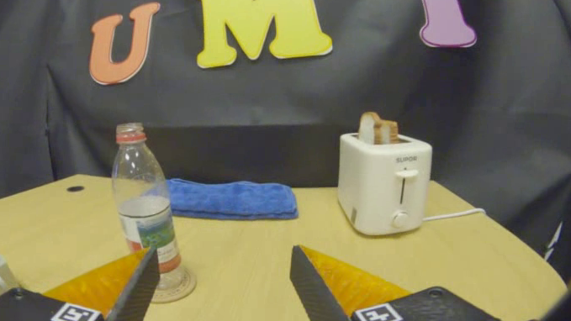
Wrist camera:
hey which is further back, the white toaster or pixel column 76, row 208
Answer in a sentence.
Pixel column 76, row 208 is farther.
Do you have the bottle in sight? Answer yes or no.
Yes
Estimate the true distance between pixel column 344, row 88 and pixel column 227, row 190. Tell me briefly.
Best guess: 37.0 cm.
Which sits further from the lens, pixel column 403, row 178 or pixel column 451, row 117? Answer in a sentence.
Pixel column 451, row 117 is further away.
